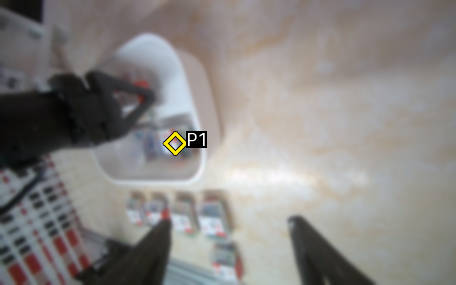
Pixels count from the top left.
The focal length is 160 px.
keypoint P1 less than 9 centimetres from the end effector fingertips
No.

